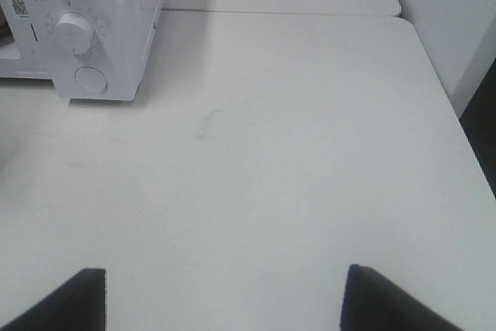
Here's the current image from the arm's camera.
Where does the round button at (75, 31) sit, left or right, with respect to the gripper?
Left.
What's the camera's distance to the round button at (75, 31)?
The camera is 42.6 centimeters from the round button at (75, 31).
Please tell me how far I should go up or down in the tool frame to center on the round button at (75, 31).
Offset is 6.5 centimeters up.
